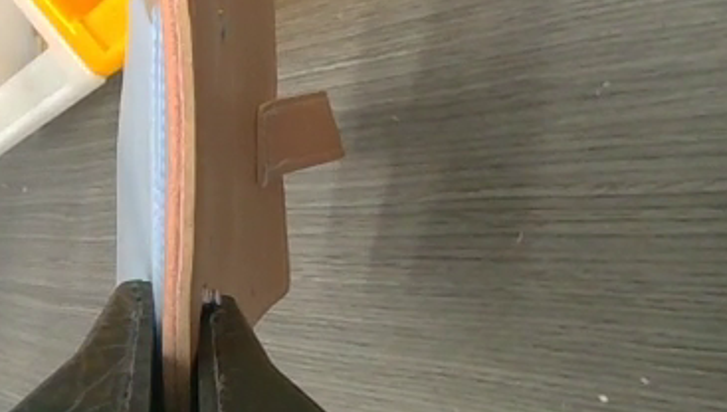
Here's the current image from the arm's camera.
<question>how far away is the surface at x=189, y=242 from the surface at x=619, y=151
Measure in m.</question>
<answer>Estimated: 0.173 m.</answer>
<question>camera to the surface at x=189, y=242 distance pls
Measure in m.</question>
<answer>0.105 m.</answer>
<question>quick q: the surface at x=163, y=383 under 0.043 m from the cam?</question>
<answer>no</answer>
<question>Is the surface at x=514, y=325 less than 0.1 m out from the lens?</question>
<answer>no</answer>
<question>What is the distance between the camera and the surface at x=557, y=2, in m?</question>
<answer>Somewhere near 0.274 m.</answer>
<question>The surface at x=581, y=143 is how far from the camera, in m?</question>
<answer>That's 0.260 m.</answer>
